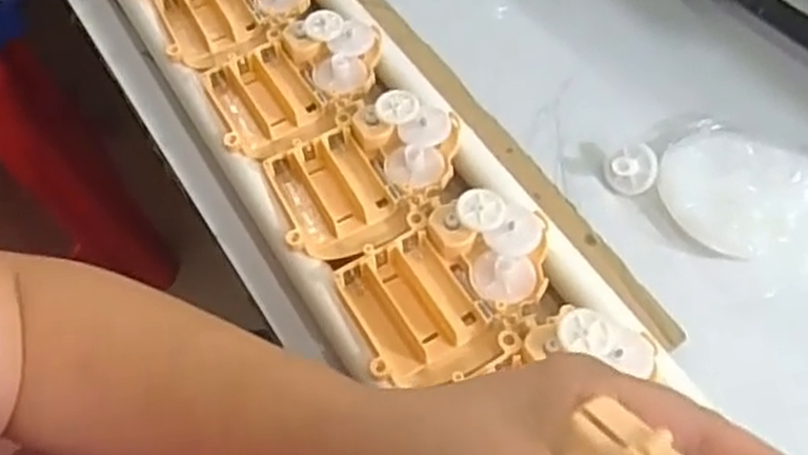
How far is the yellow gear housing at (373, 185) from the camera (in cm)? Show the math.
Endpoints: (285, 223), (458, 122)
Physical size ≈ 10.2 cm
Size in the image = √((458 - 285)² + (223 - 122)²) = 200 px
Focal length ≈ 820 px
Distance = focal length · physical size / size in the image = 820 · 10.2 / 200 = 41.8 cm
